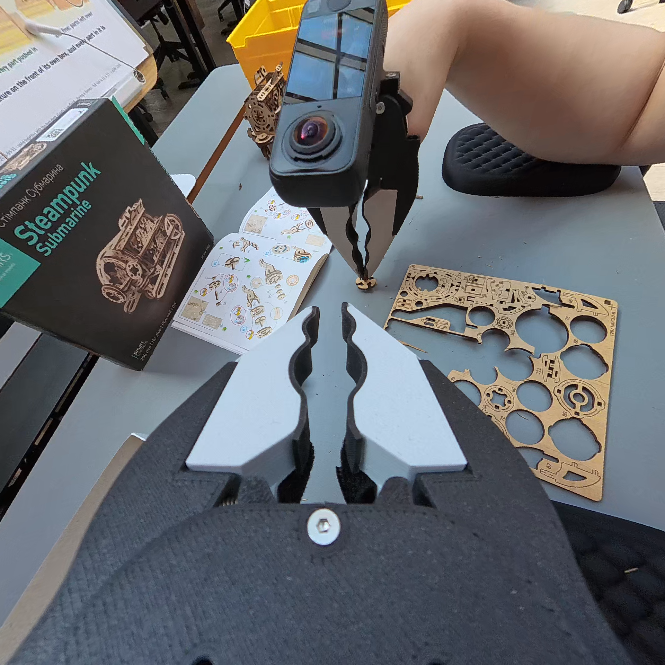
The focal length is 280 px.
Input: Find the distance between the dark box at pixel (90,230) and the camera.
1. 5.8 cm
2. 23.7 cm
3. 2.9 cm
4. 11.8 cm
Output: 2
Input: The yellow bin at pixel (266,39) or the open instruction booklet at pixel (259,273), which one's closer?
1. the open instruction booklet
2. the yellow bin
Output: 1
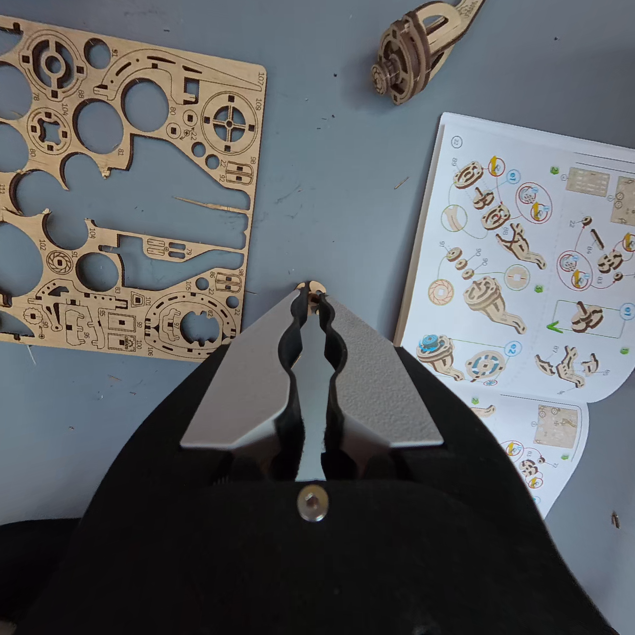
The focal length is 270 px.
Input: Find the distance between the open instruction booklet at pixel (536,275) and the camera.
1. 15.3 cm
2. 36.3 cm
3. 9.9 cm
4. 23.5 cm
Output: 1
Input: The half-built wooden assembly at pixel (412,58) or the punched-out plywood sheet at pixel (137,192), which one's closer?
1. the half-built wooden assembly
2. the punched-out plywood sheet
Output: 1
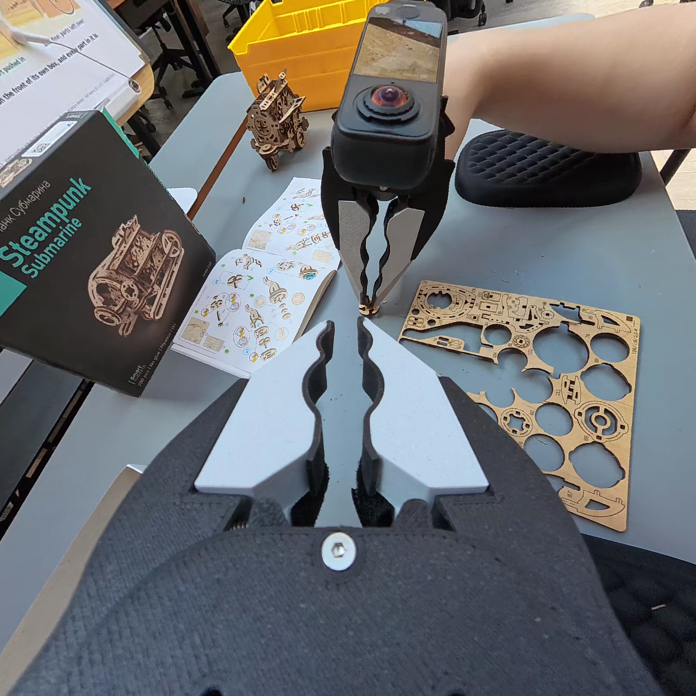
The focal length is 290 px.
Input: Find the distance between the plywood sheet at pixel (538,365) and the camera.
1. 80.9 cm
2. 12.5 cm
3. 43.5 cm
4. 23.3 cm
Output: 4
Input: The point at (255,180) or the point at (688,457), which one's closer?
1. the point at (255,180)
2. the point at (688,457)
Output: 2
